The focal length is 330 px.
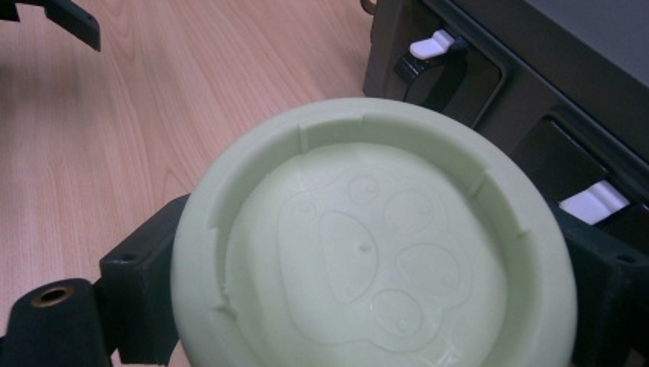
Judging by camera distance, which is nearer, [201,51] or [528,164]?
[528,164]

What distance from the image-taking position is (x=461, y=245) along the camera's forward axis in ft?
0.235

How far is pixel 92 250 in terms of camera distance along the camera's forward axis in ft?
0.694

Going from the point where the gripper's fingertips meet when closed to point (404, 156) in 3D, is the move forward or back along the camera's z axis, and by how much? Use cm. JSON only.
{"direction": "back", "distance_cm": 3.0}

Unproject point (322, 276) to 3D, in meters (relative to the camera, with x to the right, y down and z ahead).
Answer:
(0.000, 0.019, 0.067)

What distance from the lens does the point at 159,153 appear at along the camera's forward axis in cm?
25.6

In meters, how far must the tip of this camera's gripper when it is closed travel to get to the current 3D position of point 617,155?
0.104

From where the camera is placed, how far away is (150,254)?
0.201 feet

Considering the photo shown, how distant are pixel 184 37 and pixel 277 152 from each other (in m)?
0.320

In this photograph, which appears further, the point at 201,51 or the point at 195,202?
the point at 201,51

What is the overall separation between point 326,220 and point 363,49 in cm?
30.7

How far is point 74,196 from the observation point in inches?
9.12

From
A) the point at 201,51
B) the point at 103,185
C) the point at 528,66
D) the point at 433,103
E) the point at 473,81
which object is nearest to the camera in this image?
the point at 528,66

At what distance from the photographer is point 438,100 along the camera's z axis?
20.8 centimetres

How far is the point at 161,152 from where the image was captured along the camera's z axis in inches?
10.10

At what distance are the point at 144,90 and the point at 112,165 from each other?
0.081 m

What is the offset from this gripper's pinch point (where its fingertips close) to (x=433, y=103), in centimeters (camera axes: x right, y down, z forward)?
(6.2, -5.8, 10.1)

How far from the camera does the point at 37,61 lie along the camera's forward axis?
30.3 cm

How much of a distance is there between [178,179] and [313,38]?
0.204m

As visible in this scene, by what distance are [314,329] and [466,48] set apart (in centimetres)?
16.4

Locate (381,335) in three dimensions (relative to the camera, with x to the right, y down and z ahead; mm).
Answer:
(11, 29, 62)

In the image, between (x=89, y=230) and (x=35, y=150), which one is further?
(x=35, y=150)

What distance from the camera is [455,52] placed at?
17.4 cm

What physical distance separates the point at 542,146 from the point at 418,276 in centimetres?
11.6

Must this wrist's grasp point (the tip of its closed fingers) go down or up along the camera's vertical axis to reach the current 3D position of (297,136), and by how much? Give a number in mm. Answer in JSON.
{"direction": "up", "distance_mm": 18}

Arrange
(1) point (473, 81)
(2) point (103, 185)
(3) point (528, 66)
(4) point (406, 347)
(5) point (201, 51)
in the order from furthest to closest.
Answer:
(5) point (201, 51)
(2) point (103, 185)
(1) point (473, 81)
(3) point (528, 66)
(4) point (406, 347)

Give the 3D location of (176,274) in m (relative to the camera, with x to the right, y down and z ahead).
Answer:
(-0.027, 0.017, 0.061)
